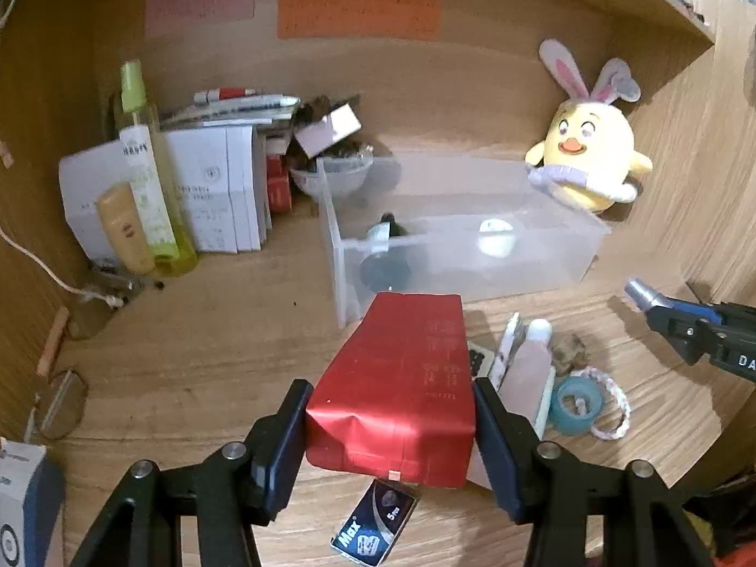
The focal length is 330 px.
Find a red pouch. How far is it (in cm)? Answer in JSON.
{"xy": [392, 390], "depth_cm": 10.5}
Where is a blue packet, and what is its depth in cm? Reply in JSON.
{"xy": [374, 525], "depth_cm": 14.7}
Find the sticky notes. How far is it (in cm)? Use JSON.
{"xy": [357, 15], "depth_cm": 30.2}
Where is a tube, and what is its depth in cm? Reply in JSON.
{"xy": [524, 368], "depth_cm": 22.3}
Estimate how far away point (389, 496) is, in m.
0.161
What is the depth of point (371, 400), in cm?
9.9
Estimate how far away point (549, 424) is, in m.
0.203
